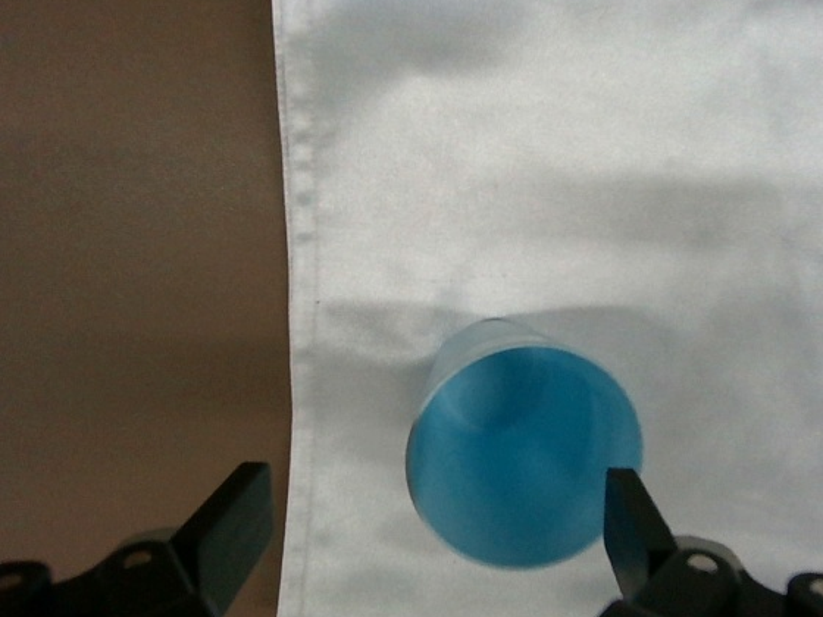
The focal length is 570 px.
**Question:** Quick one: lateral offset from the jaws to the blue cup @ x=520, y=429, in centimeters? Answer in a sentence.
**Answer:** The side-to-side move that centers the gripper on the blue cup @ x=520, y=429 is 3.1 cm to the right.

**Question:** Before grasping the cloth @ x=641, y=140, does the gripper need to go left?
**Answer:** No.

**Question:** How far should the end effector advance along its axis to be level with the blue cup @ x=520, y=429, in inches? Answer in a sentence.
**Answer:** In the gripper's forward direction, the gap from the tips to the blue cup @ x=520, y=429 measures 3.7 in.

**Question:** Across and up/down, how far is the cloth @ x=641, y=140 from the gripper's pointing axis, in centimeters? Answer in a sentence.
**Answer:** In the gripper's frame, pointing the fingers straight at the cloth @ x=641, y=140 calls for a shift of 8.3 cm to the right and 11.5 cm up.

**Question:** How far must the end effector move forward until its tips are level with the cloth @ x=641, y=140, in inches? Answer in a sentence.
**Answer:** In the gripper's forward direction, the gap from the tips to the cloth @ x=641, y=140 measures 3.7 in.

